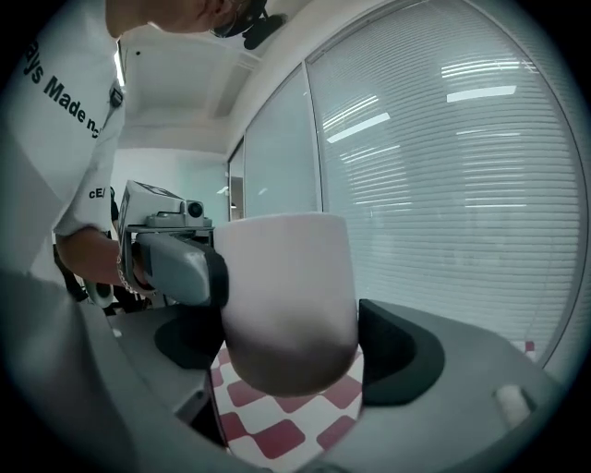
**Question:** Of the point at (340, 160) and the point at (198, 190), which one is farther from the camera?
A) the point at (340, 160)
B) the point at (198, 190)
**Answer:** B

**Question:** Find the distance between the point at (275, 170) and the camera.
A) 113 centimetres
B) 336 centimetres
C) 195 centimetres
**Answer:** A

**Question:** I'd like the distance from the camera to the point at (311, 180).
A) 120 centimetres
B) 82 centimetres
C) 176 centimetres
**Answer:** B

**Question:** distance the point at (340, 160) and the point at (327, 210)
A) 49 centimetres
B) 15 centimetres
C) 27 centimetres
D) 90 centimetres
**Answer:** C

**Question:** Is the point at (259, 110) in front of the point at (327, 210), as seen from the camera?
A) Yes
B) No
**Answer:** B

